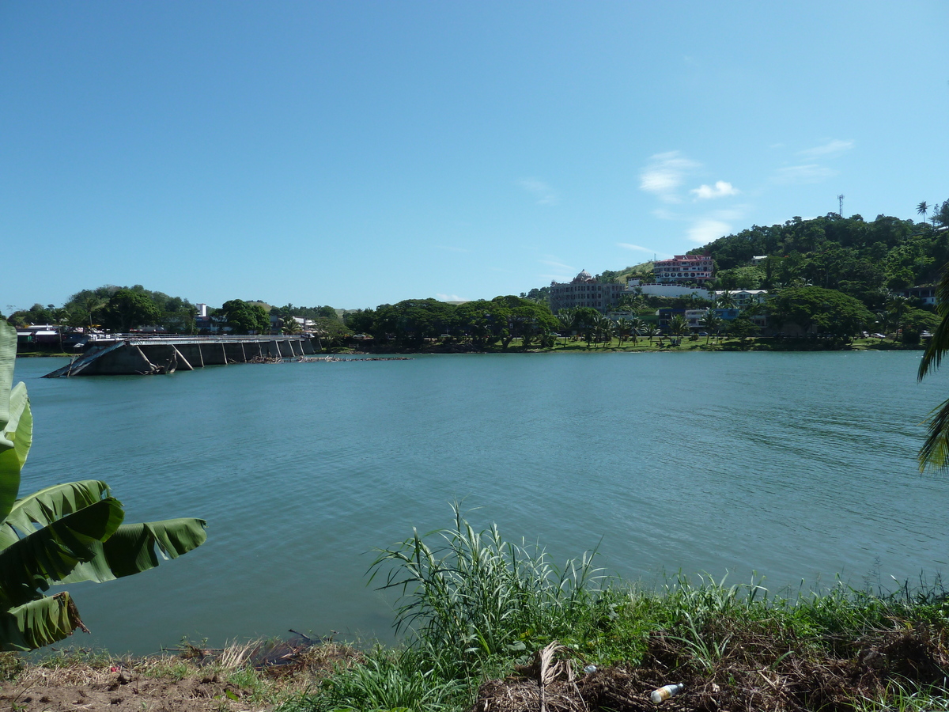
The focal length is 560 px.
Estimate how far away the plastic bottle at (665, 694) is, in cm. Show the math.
Edge pixels: (650, 699), (683, 684)
Real size ~ 24.9 cm
Size in pixels = sqrt((683 - 650)**2 + (699 - 684)**2) = 36 px
Distance = focal length * real size / size in pixels = 560 * 24.9 / 36 = 387.3 cm
